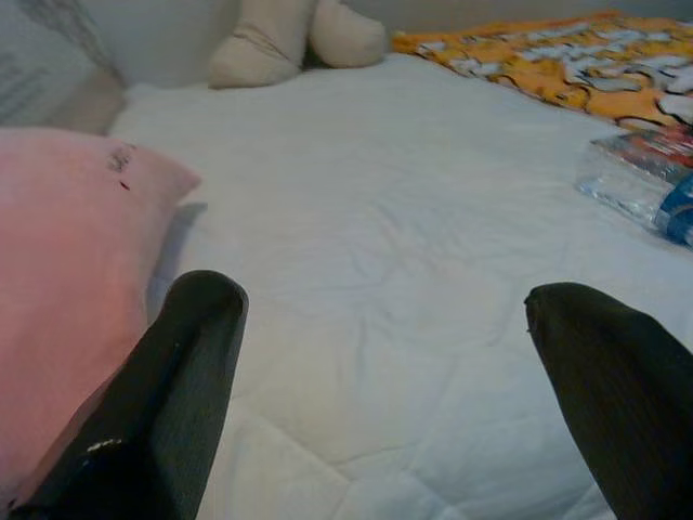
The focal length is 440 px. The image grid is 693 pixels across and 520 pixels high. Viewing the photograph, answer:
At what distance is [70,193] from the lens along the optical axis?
1.015ft

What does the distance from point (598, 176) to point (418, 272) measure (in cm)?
27.8

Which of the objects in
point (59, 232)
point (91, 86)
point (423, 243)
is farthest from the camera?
point (91, 86)

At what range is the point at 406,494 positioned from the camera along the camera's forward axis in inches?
10.55

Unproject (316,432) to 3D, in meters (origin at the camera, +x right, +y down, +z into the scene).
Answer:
(-0.022, 0.112, 0.287)

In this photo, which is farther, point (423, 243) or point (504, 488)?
point (423, 243)

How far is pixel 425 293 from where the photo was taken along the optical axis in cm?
38.4

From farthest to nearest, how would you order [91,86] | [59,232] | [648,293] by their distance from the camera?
[91,86]
[648,293]
[59,232]

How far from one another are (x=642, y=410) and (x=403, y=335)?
0.921 feet

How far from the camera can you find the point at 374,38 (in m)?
1.133

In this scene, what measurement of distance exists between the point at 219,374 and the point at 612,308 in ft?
0.248

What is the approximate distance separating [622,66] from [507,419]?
0.874 metres

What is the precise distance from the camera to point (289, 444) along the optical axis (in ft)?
0.922

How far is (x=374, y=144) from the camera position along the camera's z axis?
0.684 metres

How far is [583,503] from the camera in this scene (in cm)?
28.3

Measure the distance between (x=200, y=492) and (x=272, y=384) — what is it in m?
0.239

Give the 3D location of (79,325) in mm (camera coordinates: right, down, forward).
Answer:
(-145, 35, 237)

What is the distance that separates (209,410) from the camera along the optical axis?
80 millimetres

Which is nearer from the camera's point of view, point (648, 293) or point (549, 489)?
point (549, 489)

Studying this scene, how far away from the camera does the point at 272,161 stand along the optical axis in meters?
0.662

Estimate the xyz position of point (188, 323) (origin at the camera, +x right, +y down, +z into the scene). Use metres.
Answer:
(-0.028, 0.011, 0.077)

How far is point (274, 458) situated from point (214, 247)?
256 mm

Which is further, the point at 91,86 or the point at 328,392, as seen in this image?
the point at 91,86
